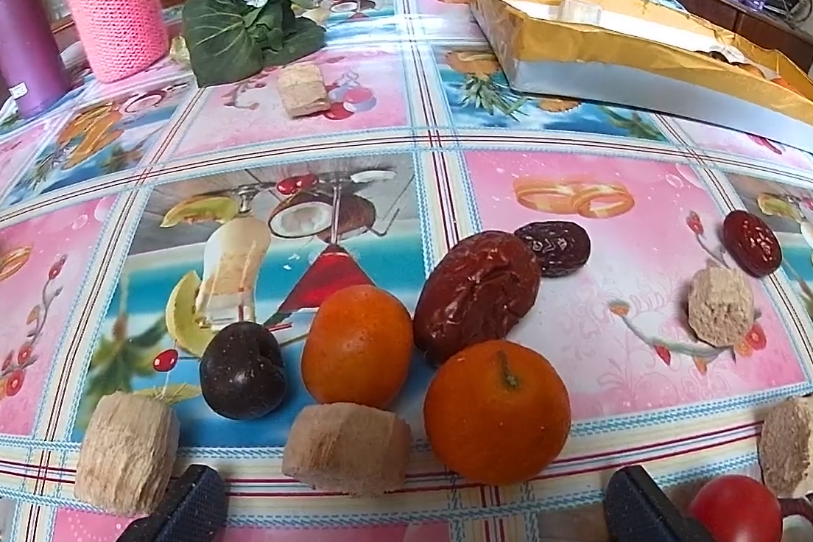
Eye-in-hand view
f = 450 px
### Relative to the photo, should the tan block @ (x=347, y=448) be pushed down or up so it arrives at the large red date?
up

### Tell me whether the tan block @ (x=347, y=448) is left or right of the large red date in the image.
left

### is the large red date less than 2 inches across
Return a boolean.
true

